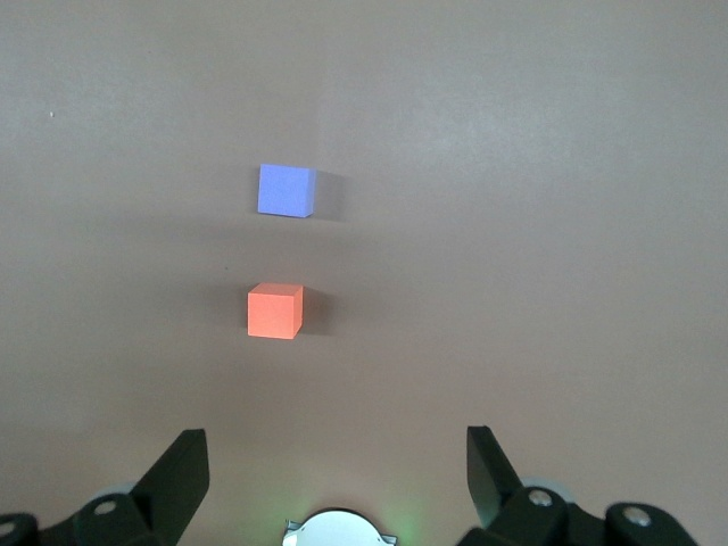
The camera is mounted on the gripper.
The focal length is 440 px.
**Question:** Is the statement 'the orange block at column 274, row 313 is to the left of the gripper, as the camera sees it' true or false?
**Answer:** true

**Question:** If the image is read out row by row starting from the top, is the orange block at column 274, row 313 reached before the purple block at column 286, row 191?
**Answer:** no

